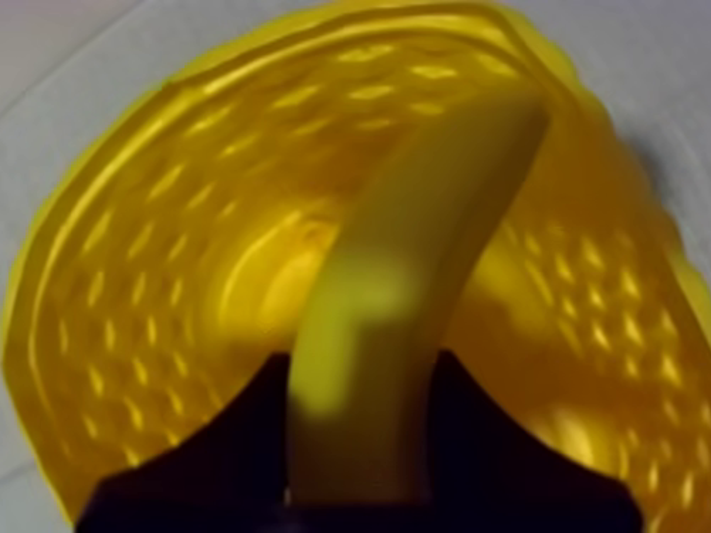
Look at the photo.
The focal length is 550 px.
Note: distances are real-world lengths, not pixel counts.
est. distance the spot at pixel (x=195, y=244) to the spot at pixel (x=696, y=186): 21.8cm.
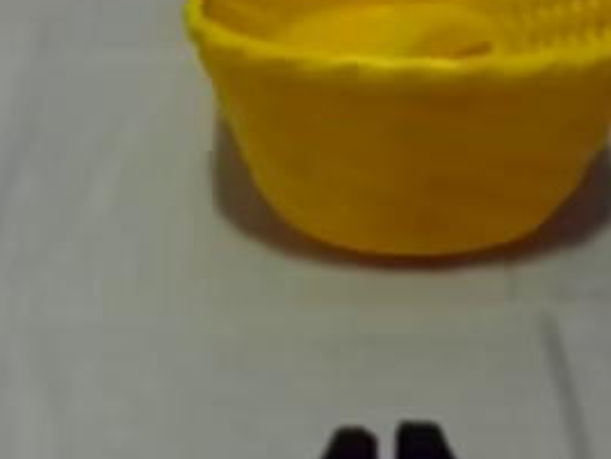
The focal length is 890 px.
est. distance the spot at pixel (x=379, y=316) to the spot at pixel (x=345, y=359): 2.6cm.
